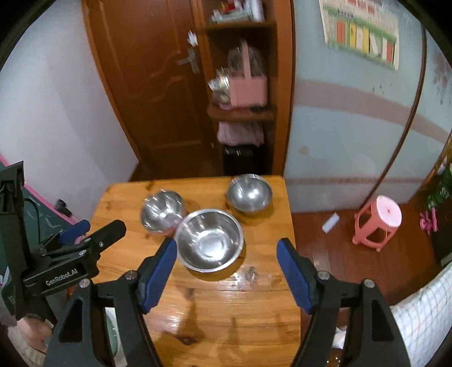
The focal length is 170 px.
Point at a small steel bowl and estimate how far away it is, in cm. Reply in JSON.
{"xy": [250, 194], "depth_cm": 44.0}
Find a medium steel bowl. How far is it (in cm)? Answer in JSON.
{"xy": [162, 211], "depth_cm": 43.3}
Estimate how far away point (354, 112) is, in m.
0.530
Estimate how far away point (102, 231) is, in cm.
12.8
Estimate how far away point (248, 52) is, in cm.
52.8
